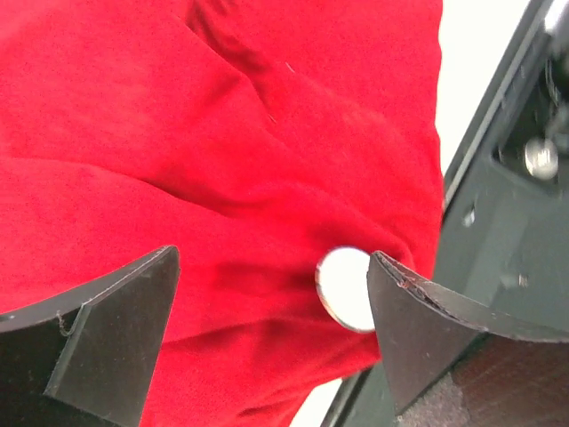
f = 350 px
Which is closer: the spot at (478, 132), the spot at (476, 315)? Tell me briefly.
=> The nearer one is the spot at (476, 315).
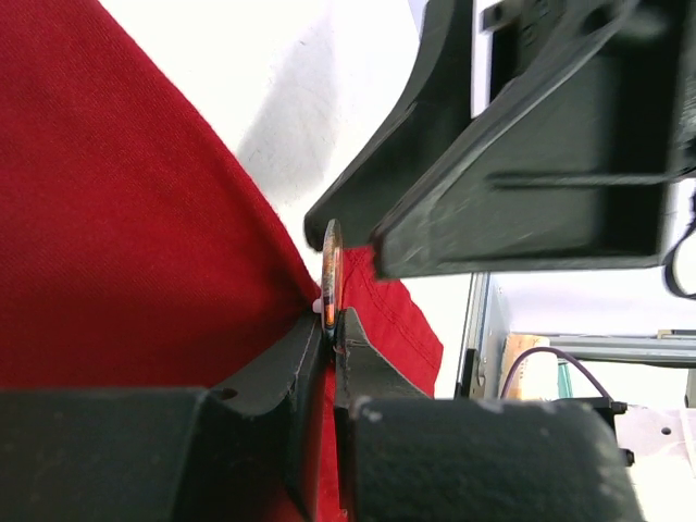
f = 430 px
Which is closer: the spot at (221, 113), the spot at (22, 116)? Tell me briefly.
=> The nearer one is the spot at (22, 116).
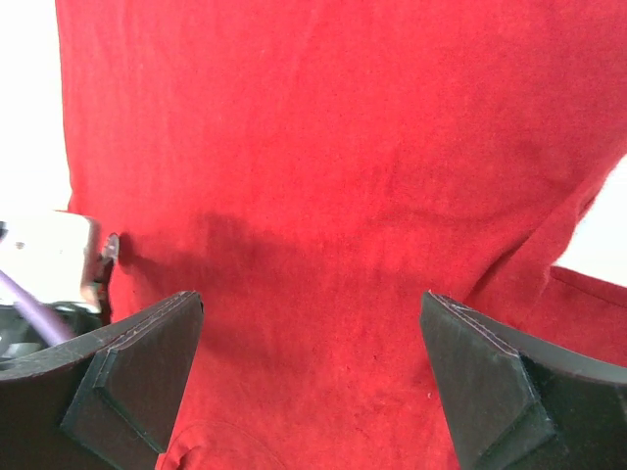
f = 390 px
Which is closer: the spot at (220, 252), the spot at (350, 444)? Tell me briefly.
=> The nearer one is the spot at (350, 444).
